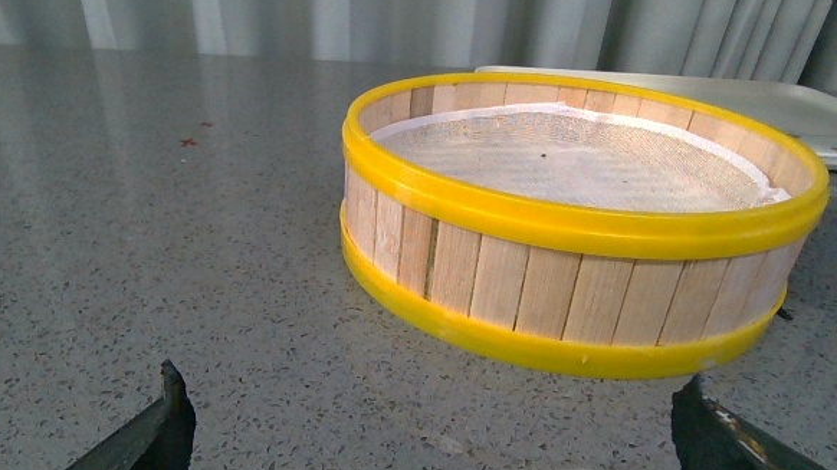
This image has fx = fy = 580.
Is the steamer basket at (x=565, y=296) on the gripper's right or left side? right
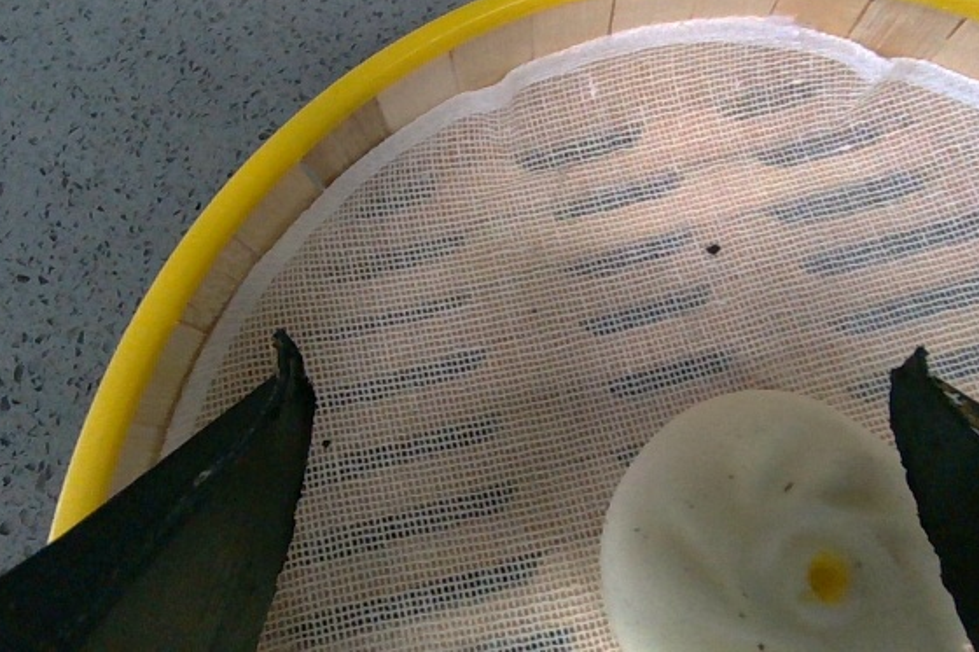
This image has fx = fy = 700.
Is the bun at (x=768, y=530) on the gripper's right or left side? right
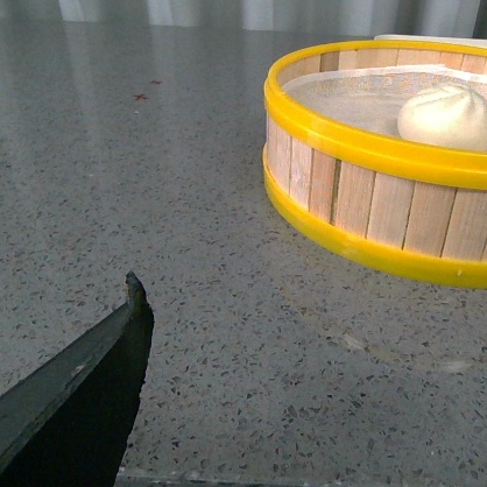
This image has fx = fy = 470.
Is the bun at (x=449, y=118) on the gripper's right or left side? right
